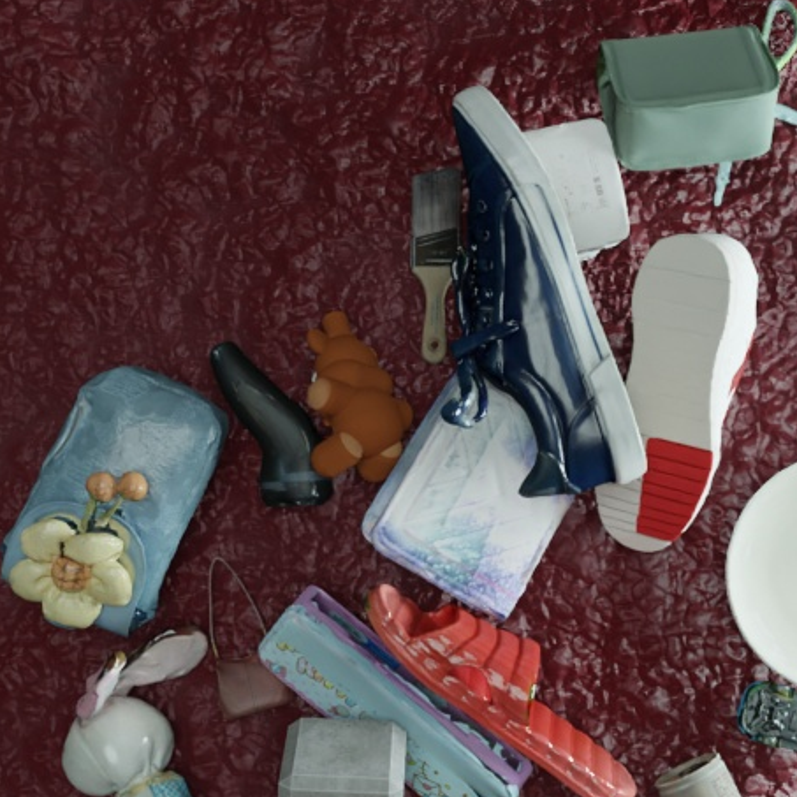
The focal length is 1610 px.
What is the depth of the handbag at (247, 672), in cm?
120.1
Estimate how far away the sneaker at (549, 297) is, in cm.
111.9
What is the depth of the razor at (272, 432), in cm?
119.7
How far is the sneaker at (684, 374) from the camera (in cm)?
119.5
